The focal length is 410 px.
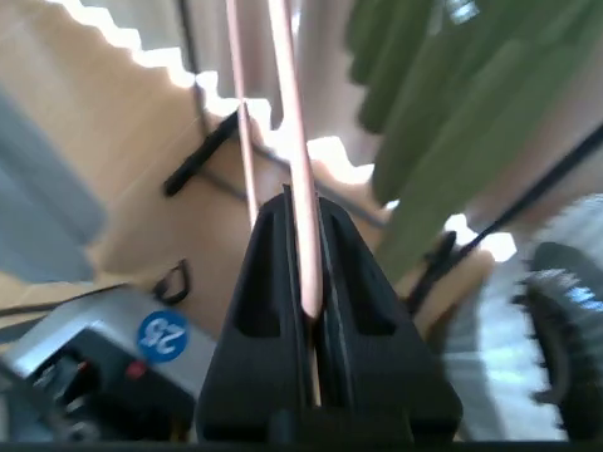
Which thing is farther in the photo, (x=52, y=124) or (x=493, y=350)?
(x=52, y=124)

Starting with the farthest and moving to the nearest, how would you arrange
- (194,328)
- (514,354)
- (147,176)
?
(147,176)
(194,328)
(514,354)

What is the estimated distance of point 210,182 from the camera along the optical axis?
113.7cm

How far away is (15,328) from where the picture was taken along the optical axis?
75.7 centimetres

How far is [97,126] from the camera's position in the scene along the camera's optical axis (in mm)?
1194

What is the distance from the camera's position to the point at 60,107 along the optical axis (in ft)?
3.999

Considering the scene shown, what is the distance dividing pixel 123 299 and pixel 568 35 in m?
0.836

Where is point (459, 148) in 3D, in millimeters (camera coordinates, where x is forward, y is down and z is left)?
(418, -77, -157)

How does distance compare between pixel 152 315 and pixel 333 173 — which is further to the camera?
pixel 333 173

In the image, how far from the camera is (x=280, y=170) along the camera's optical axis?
1173 mm

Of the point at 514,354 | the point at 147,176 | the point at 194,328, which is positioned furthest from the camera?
the point at 147,176

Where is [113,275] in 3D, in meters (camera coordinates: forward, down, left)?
(1.030, 0.130, 0.490)

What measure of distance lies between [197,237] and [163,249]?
0.309 ft

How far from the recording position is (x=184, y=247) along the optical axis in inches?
41.84

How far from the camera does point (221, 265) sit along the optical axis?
104.9 centimetres

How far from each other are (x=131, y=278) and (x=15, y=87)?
2.624 ft

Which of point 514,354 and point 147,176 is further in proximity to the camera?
point 147,176

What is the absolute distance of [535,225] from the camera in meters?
0.935

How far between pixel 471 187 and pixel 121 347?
0.698 metres

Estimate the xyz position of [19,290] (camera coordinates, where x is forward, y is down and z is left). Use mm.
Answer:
(994, 167, 727)

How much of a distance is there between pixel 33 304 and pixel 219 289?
0.474 metres

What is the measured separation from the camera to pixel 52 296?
989 mm

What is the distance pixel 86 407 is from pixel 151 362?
0.141 meters
